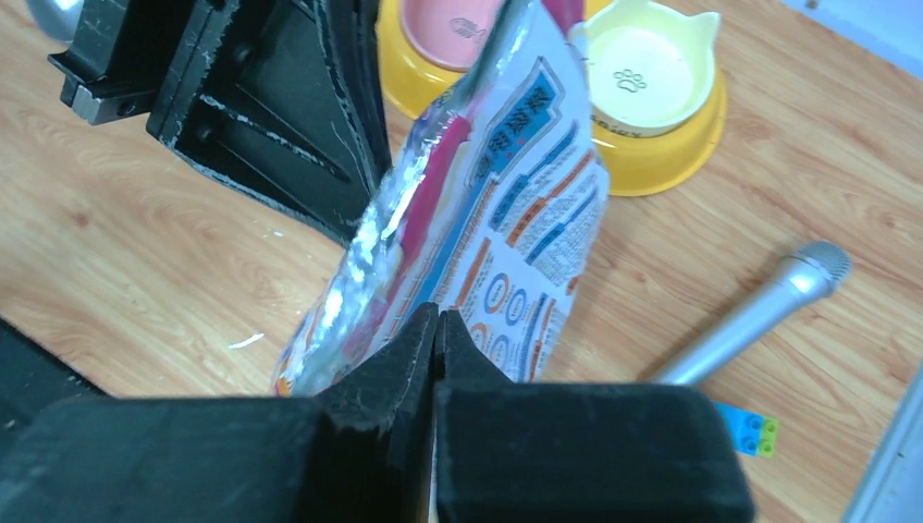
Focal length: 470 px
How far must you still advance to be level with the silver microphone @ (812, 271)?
17.0 cm in the pointing direction.

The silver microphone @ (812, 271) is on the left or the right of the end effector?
Right for the silver microphone @ (812, 271).

